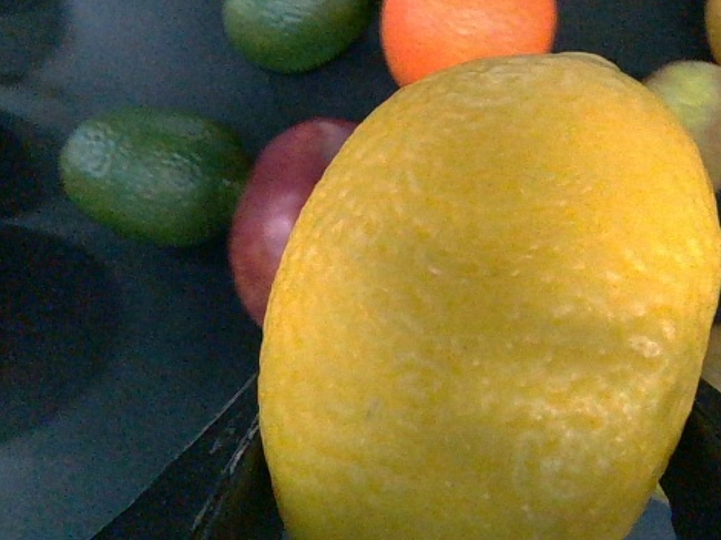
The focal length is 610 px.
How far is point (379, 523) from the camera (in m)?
0.067
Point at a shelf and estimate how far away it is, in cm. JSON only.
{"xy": [65, 477], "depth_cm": 23.2}
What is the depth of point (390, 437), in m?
0.066
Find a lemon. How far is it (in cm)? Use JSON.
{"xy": [494, 341], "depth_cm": 6.6}
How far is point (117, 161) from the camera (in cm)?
24.2
